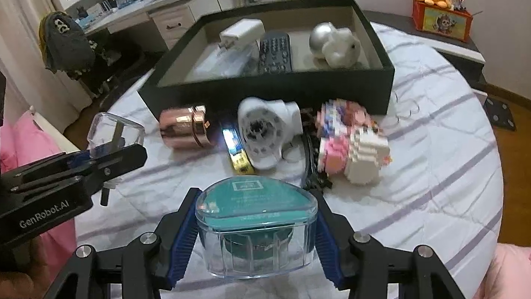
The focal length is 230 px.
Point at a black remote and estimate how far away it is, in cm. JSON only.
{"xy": [275, 46], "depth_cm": 30.4}
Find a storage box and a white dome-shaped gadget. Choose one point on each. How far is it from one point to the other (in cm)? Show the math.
Storage box: at (426, 22), depth ~ 80.4 cm
White dome-shaped gadget: at (268, 125), depth ~ 19.6 cm
Offset in the image plane ~ 102.3 cm
Depth offset = 80.4 - 19.6 = 60.8 cm
Distance = sqrt(offset in the image plane**2 + depth offset**2) = sqrt(102.3**2 + 60.8**2) = 119.0 cm
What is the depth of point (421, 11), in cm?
78.2
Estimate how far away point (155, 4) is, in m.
1.048
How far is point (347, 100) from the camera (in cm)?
20.4
